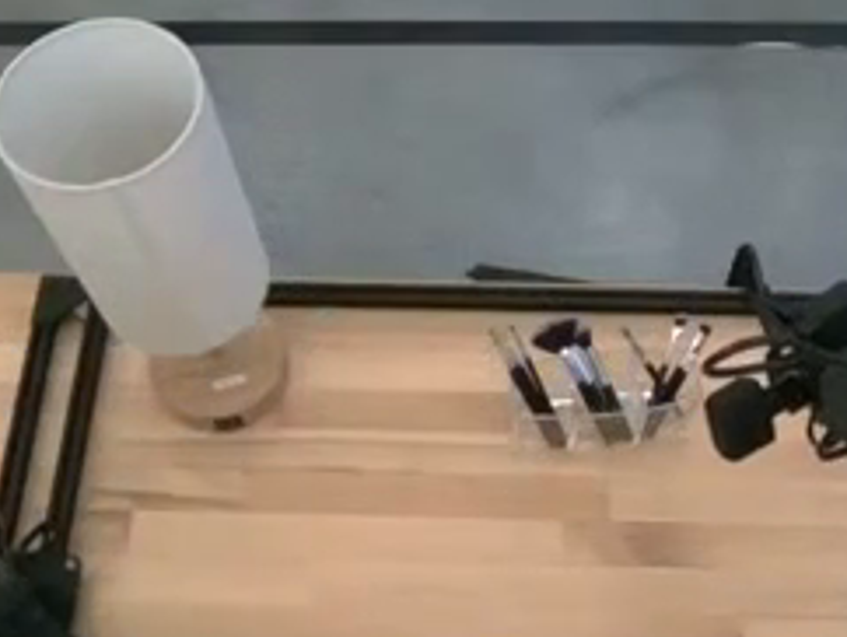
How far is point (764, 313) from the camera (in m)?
0.825
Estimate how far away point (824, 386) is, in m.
0.744
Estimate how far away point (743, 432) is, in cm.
77.4
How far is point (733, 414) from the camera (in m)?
0.762
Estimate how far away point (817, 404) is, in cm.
76.6
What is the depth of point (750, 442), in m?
0.786
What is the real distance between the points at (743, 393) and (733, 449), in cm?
4.4
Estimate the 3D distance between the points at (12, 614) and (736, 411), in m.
0.481
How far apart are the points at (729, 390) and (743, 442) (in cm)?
4.1
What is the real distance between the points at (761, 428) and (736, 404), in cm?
3.2
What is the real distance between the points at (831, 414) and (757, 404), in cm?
4.9
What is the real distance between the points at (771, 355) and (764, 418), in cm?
4.6
